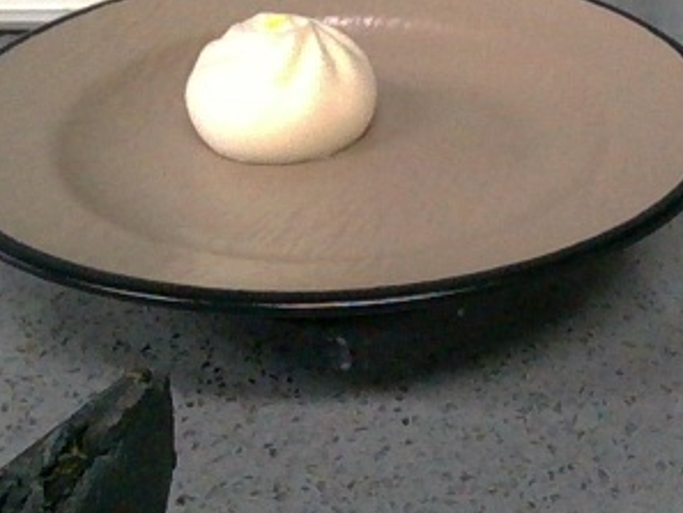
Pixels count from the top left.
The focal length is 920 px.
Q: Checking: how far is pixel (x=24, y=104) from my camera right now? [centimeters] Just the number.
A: 27.4
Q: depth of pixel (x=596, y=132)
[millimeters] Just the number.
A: 265
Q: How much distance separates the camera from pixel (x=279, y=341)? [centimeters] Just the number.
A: 24.5
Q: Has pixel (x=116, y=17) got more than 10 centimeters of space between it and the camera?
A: yes
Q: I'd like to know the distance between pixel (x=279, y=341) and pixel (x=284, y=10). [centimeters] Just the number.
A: 15.3
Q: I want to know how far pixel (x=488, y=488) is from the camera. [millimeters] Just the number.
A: 200
